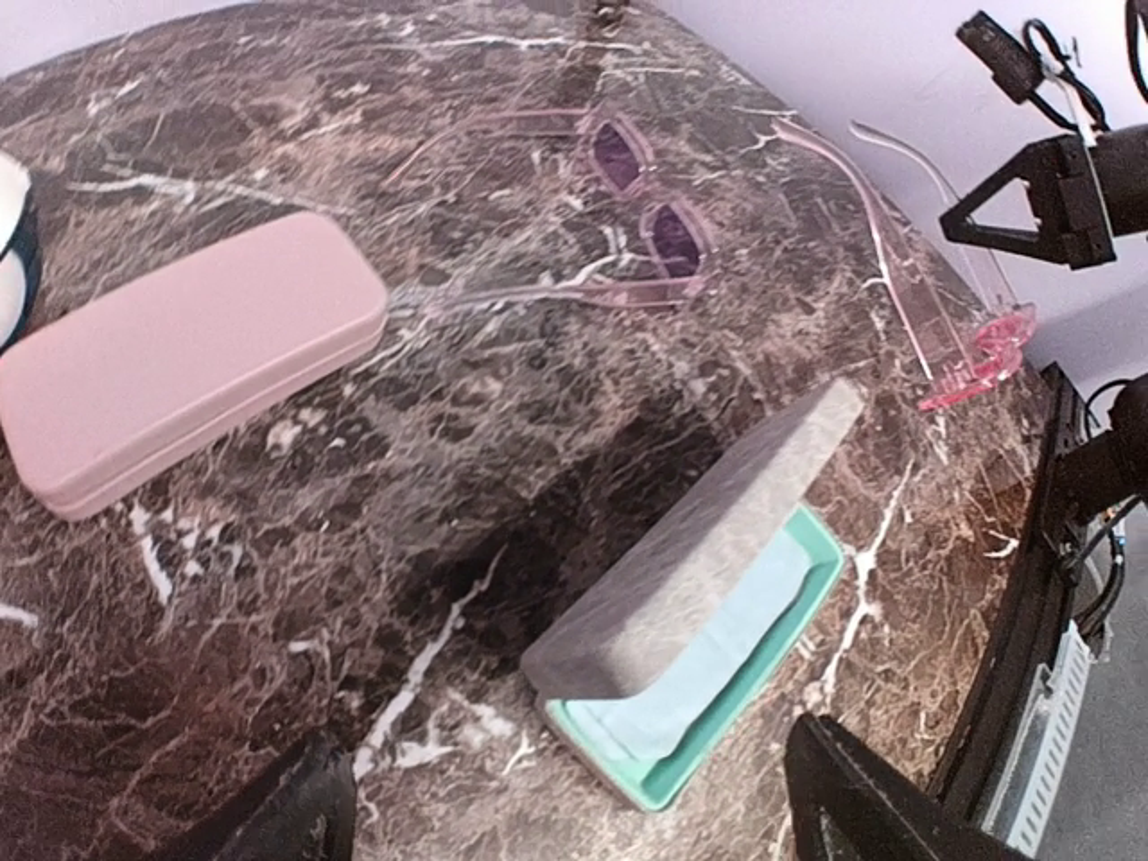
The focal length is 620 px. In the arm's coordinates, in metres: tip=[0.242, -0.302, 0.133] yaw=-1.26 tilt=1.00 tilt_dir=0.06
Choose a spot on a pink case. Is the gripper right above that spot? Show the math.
Pink case: at (149, 372)
Where the gripper would land: (445, 759)
Offset right in the picture ≈ -0.126 m
Offset up in the picture ≈ 0.116 m
Picture right, in the arm's axes = (cos(yaw), sin(yaw)) = (cos(-1.26), sin(-1.26)) = (0.306, -0.952)
Picture up, in the arm's axes = (-sin(yaw), cos(yaw)) = (0.952, 0.306)
Move = offset right × picture right + offset up × picture up = -0.126 × (0.306, -0.952) + 0.116 × (0.952, 0.306) = (0.072, 0.155) m
New position = tip + move = (0.242, -0.302) + (0.072, 0.155) = (0.314, -0.147) m
Distance to move = √(0.072² + 0.155²) = 0.171 m
Lined up (within 0.02 m)? 0.171 ≥ 0.02, so no
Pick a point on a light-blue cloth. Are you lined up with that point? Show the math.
Light-blue cloth: at (643, 727)
Where the gripper would land: (445, 759)
Offset right in the picture ≈ 0.075 m
Offset up in the picture ≈ 0.014 m
Picture right, in the arm's axes = (cos(yaw), sin(yaw)) = (cos(-1.26), sin(-1.26)) = (0.306, -0.952)
Picture up, in the arm's axes = (-sin(yaw), cos(yaw)) = (0.952, 0.306)
Move = offset right × picture right + offset up × picture up = 0.075 × (0.306, -0.952) + 0.014 × (0.952, 0.306) = (0.036, -0.067) m
New position = tip + move = (0.242, -0.302) + (0.036, -0.067) = (0.278, -0.369) m
Distance to move = √(0.036² + (-0.067)²) = 0.076 m
Lined up (within 0.02 m)? 0.076 ≥ 0.02, so no
